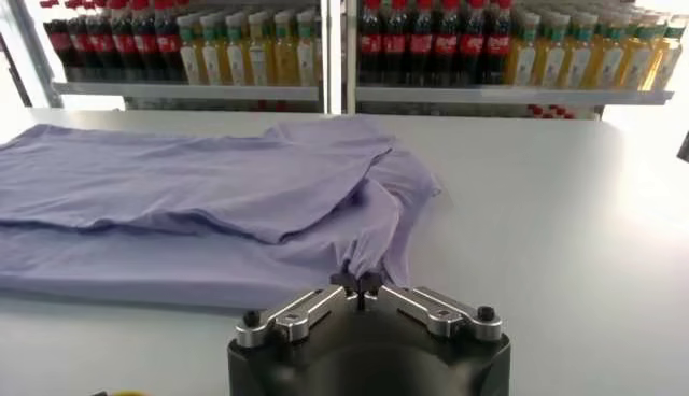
1. What's the camera's distance to the shirt at x=216, y=203? Round it.
32 centimeters
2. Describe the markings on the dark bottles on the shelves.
Red labels with white lettering
3. Measure how far the shirt at x=216, y=203 and the spot at x=264, y=32 are from each other. Round it.
90 centimeters
4. how much further back is the spot at x=138, y=36 compared to the spot at x=107, y=350
Round it.
86 centimeters
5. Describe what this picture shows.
A robot gripper pinches the edge of a folded lavender garment on a pale tabletop, with shelves of bottled drinks behind it.
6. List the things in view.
A gripper, a lavender garment, a pale table, and shelves of bottled drinks.
